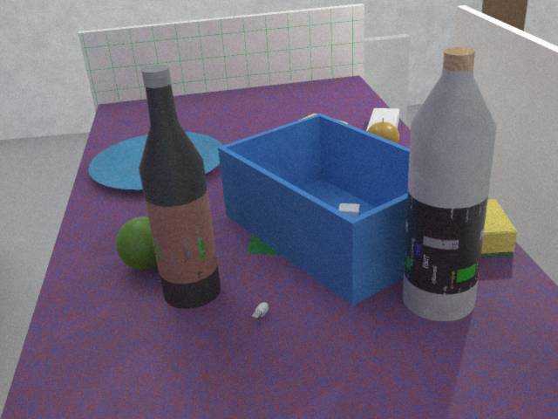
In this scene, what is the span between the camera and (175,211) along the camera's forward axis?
699mm

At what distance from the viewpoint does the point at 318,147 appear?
102.3cm

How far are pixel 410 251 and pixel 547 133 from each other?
26.09 inches

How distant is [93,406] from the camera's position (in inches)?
25.08

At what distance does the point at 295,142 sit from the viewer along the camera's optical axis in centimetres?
98.8

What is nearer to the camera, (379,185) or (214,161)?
(379,185)

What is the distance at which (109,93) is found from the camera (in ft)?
4.871

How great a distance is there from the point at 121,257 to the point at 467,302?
0.454 metres

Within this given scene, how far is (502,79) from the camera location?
4.449 ft

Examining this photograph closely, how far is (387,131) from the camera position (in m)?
1.104

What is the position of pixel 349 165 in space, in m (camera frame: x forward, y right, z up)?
(0.977, 0.114, 0.071)

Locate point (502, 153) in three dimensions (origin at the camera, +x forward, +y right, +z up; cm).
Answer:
(140.1, 52.0, 13.1)

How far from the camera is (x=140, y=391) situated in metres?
0.651

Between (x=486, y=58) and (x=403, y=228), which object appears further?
(x=486, y=58)

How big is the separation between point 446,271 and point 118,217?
1.804 ft

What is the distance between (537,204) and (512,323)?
650mm

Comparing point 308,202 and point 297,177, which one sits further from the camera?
point 297,177
